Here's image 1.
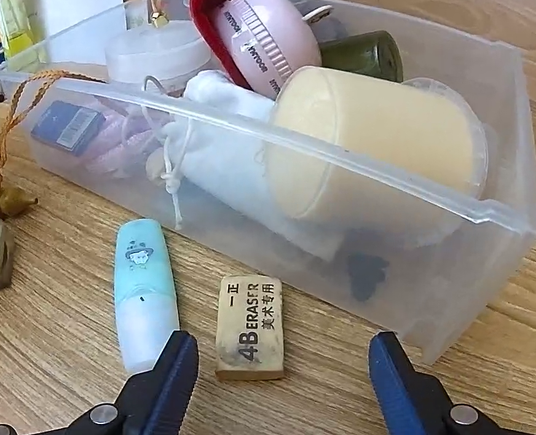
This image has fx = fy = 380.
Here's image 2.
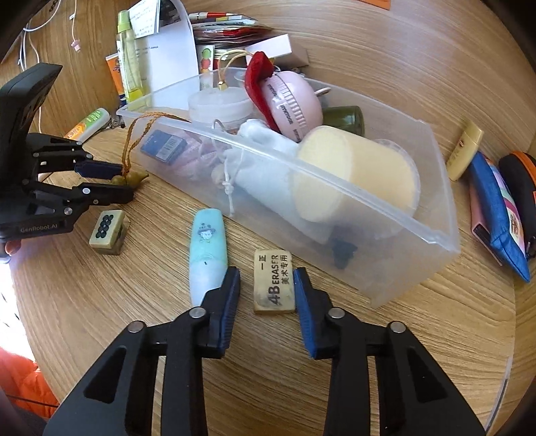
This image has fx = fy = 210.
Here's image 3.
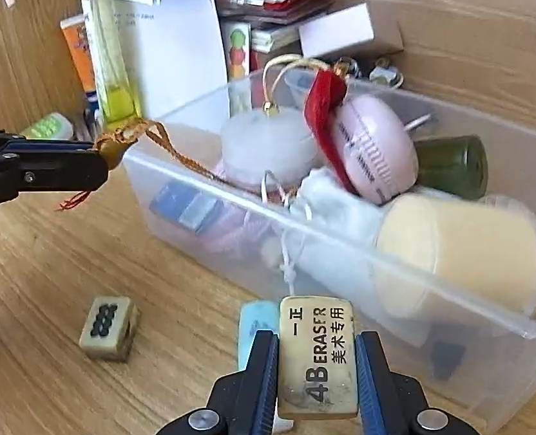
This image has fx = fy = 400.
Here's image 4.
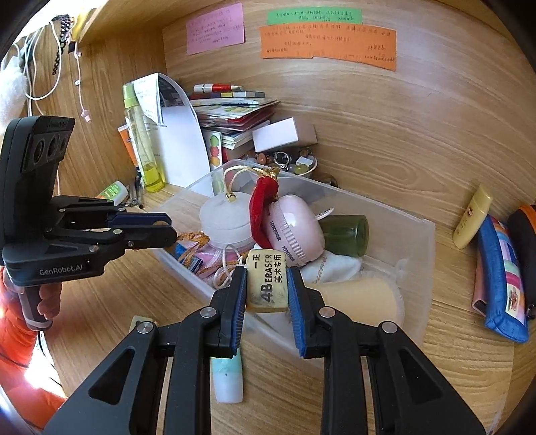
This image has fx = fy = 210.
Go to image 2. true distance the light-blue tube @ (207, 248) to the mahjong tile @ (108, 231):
3.3 in
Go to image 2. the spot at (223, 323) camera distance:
2.8 in
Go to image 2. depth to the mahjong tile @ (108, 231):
4.9 in
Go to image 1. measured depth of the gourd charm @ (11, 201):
7.0 in
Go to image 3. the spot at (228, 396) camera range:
3.4 in
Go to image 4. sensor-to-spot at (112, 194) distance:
12.6 in
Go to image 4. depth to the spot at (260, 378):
5.4 in
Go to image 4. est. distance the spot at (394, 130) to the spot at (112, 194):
19.4 in
